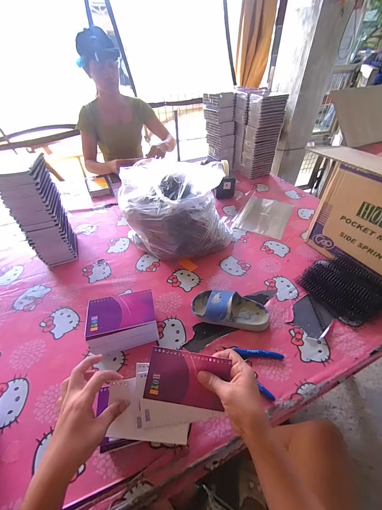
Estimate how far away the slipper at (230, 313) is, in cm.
50.1
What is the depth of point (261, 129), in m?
0.963
